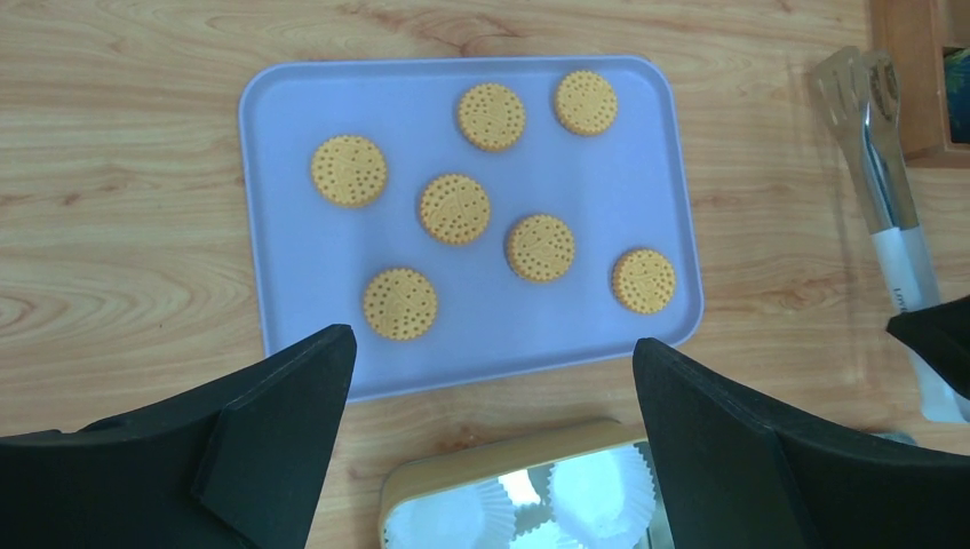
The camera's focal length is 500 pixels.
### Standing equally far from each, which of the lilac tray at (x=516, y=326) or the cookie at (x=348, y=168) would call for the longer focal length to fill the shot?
the cookie

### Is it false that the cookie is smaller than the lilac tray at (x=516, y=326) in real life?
no

